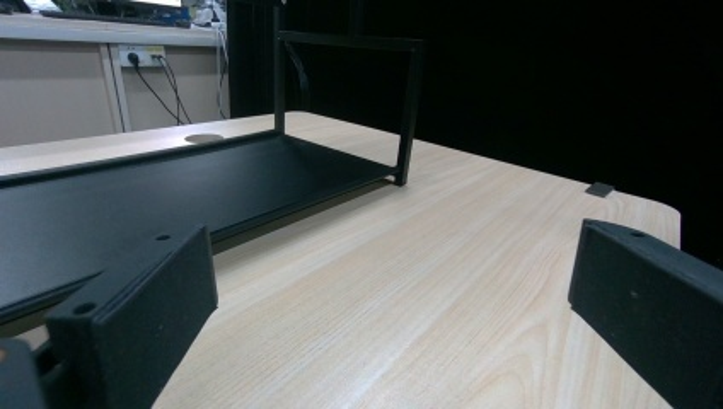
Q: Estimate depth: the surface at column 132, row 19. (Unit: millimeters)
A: The camera is 1676 millimeters from the surface at column 132, row 19.
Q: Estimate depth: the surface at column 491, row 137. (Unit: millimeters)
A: The camera is 1059 millimeters from the surface at column 491, row 137.
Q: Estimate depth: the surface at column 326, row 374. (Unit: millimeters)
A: The camera is 163 millimeters from the surface at column 326, row 374.
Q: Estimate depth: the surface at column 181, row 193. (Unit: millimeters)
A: The camera is 313 millimeters from the surface at column 181, row 193.
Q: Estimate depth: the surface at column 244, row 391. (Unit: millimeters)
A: The camera is 152 millimeters from the surface at column 244, row 391.
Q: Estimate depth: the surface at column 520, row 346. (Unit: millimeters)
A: The camera is 188 millimeters from the surface at column 520, row 346.
